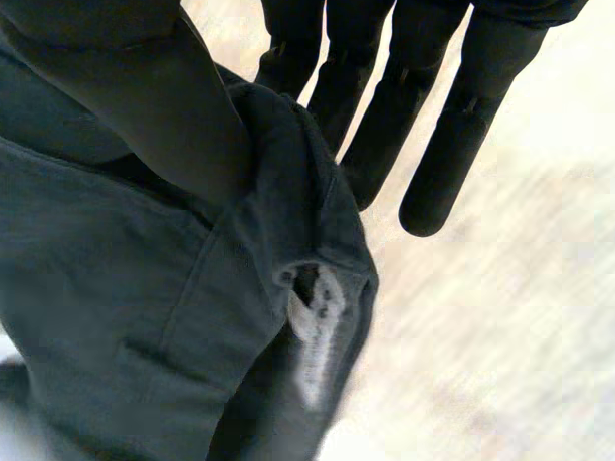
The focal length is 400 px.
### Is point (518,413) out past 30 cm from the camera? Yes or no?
Yes

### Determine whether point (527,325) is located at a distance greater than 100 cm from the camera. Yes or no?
No

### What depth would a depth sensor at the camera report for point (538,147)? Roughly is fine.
58 cm

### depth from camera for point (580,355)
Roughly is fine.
57 cm

